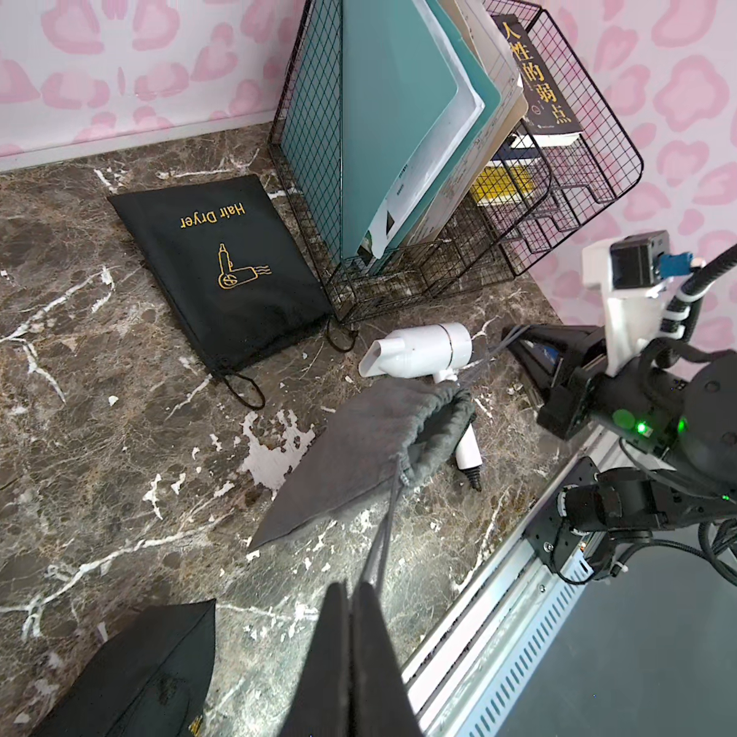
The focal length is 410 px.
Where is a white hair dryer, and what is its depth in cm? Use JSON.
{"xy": [433, 349], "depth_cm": 56.8}
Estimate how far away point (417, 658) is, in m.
0.49
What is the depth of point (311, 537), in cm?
48.3
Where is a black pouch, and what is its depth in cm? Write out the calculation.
Location: (241, 287)
Endpoints: (173, 309), (293, 240)
Size in pixels = sqrt((293 - 173)^2 + (309 - 240)^2) = 138 px
Physical size ≈ 19.2 cm
Distance from the camera = focal length * physical size / size in pixels = 410 * 19.2 / 138 = 57.0 cm
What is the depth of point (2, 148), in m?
0.50
